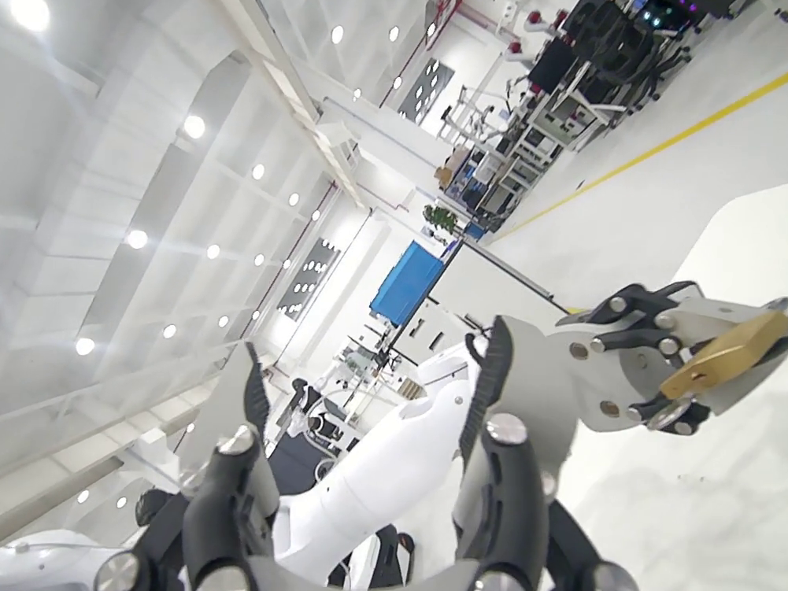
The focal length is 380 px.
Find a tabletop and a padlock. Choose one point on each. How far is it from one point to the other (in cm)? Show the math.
Tabletop: pixel (746, 574), depth ≈ 23.9 cm
Padlock: pixel (730, 354), depth ≈ 14.0 cm
Offset in the image plane ≈ 20.4 cm
Depth offset = 23.9 − 14.0 = 9.9 cm
Distance = √(offset in the image plane² + depth offset²) = √(20.4² + 9.9²) = 22.7 cm
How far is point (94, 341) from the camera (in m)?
3.808
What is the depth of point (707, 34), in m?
2.742
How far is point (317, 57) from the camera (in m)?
4.198
